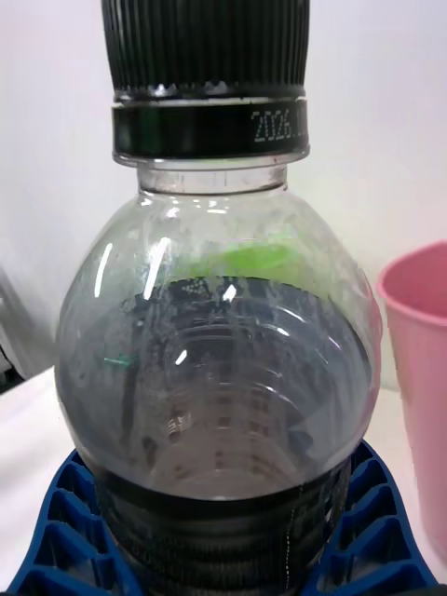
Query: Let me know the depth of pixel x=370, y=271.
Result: Around 44 centimetres
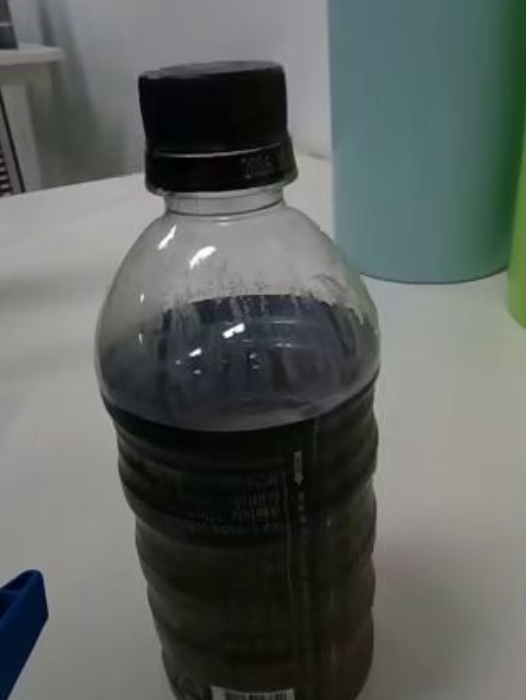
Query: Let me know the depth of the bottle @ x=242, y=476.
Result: Around 14 centimetres
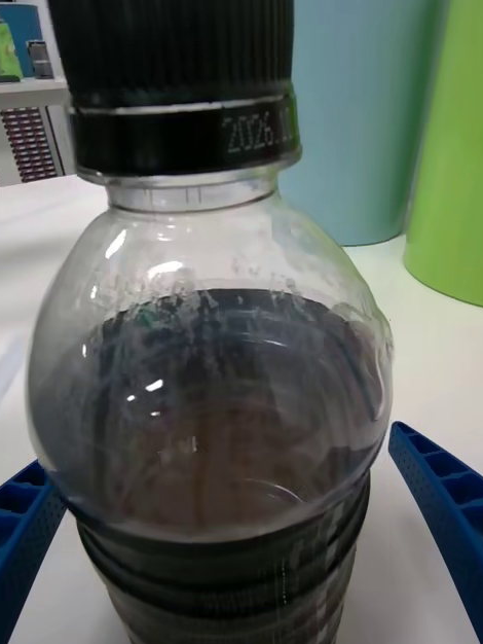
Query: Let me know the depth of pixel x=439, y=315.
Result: Around 31 centimetres
